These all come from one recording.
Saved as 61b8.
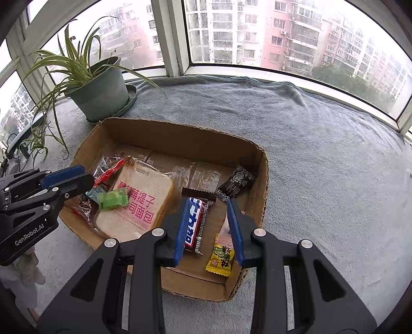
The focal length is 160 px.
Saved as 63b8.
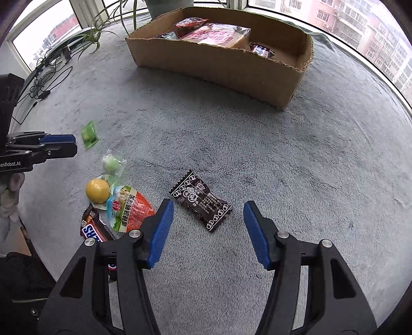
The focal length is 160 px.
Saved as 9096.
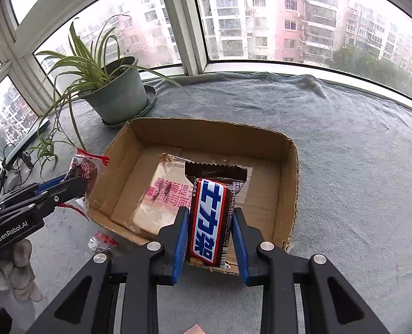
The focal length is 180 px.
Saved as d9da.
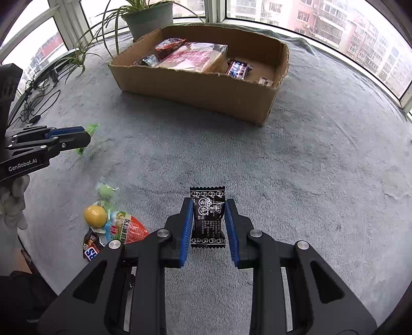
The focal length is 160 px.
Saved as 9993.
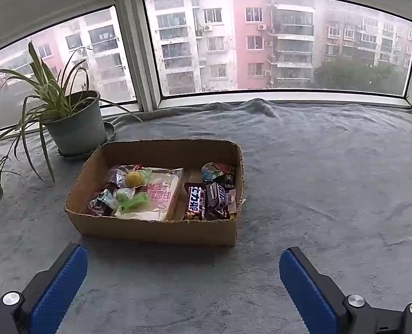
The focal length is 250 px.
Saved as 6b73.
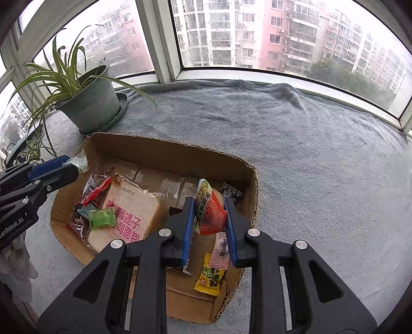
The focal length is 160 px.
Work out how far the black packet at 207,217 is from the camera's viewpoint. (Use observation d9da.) 114 mm
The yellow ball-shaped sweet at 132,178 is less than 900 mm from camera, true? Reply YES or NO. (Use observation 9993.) YES
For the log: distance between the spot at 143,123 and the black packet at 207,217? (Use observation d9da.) 155 mm
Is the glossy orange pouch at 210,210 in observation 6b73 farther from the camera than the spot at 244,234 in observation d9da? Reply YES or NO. YES
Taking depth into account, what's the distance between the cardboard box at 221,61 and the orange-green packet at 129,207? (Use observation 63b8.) 170 mm
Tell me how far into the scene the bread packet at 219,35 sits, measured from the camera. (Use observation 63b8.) 173 mm
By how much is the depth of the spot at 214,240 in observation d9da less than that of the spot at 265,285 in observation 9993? 173 mm
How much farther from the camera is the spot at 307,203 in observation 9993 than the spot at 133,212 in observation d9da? 232 mm
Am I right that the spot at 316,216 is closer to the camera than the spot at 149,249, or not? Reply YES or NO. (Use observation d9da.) NO
